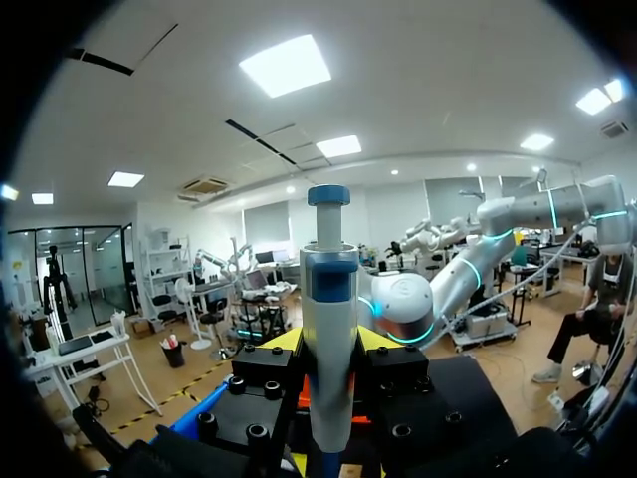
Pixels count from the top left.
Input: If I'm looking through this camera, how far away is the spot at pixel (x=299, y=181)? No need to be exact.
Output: The camera is 4.1 metres from the spot at pixel (x=299, y=181).
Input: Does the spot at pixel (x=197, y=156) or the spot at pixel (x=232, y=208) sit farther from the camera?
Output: I'd go with the spot at pixel (x=232, y=208).
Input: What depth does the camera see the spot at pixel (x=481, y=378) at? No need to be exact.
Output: Around 0.4 metres.
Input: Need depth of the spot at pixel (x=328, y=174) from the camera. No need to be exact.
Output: The depth is 4.0 metres.
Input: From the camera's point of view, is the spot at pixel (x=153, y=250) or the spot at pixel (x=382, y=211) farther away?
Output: The spot at pixel (x=382, y=211).
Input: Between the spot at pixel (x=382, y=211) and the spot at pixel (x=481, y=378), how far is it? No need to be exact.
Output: It's about 4.8 metres.
